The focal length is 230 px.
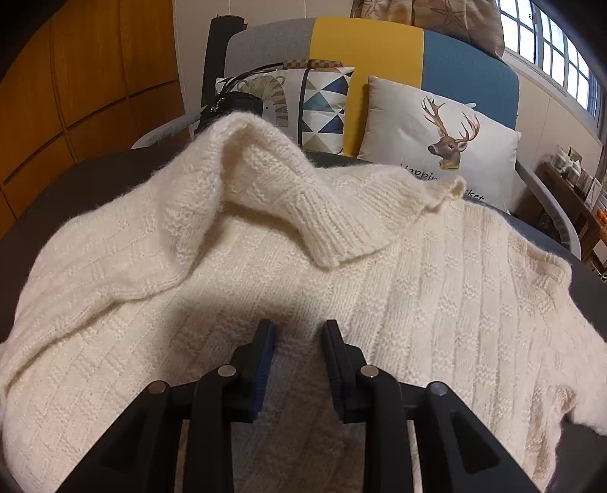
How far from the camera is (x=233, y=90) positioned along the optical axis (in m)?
0.60

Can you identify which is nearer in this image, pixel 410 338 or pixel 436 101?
pixel 410 338

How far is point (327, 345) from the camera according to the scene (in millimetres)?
102

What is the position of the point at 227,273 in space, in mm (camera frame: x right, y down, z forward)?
(-46, 5, 147)

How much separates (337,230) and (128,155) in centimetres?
56.0

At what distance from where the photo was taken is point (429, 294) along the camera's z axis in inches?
5.16

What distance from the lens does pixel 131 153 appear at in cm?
40.9

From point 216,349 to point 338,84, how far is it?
70.0 centimetres

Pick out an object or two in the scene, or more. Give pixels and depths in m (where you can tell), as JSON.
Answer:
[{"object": "cluttered shelf", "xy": [577, 182]}, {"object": "ribbed cuff", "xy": [334, 235], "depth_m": 0.140}, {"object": "sweater", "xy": [436, 273], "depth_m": 0.141}, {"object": "table", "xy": [95, 171]}, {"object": "triangle cushion", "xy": [323, 106], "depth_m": 0.552}, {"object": "deer cushion", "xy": [440, 152], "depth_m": 0.488}]

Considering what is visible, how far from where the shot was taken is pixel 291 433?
0.09 metres

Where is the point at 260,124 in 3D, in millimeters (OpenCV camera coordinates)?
(-23, -82, 118)

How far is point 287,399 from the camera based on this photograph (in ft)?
0.32

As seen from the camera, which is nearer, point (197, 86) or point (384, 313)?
point (384, 313)

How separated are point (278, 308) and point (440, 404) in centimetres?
9.7

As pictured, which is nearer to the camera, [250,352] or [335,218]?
[250,352]

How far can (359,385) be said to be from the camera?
0.07 metres

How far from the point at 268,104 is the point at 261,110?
0.100 ft

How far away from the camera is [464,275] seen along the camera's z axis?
14.1 cm
